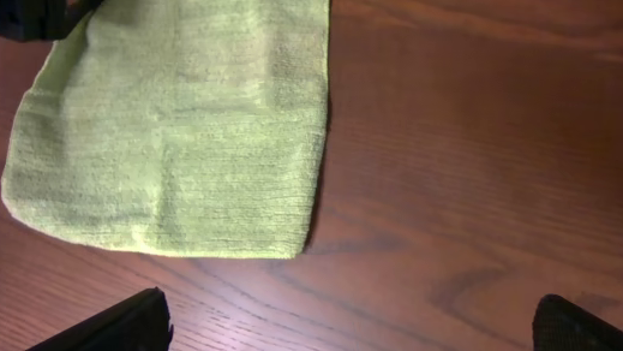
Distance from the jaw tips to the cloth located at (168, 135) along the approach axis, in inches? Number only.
10.5
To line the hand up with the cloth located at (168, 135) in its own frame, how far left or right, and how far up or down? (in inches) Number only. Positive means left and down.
[6.5, 1.5]
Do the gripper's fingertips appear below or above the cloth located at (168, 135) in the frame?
below
